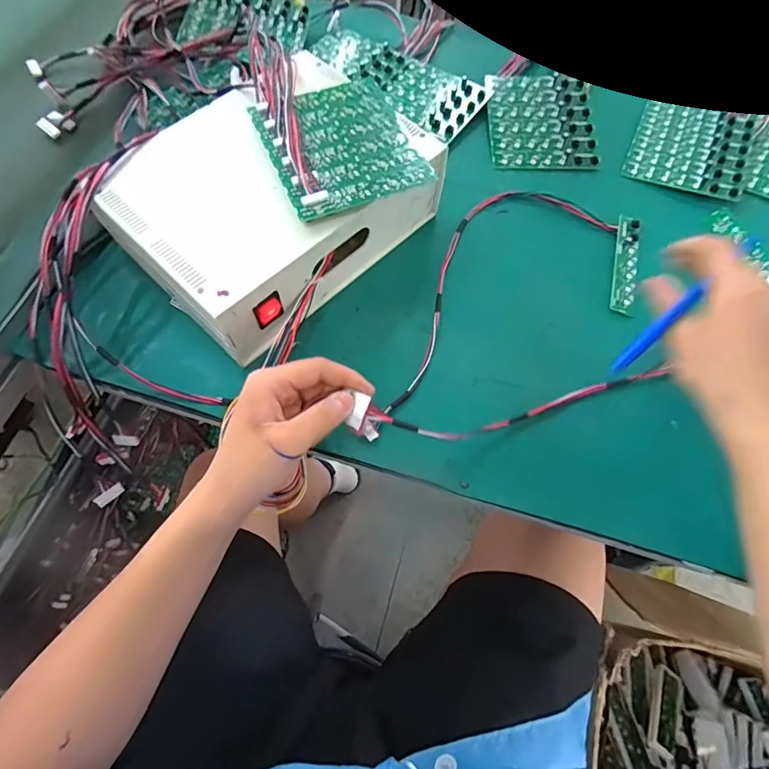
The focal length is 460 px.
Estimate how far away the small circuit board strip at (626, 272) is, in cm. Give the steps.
Endpoints: (629, 217), (621, 314)
True span ≈ 9.6 cm
Apparent span = √((629 − 621)² + (314 − 217)²) = 97 px
Distance from the camera = focal length × true span ÷ apparent span = 460 × 9.6 ÷ 97 = 45.5 cm
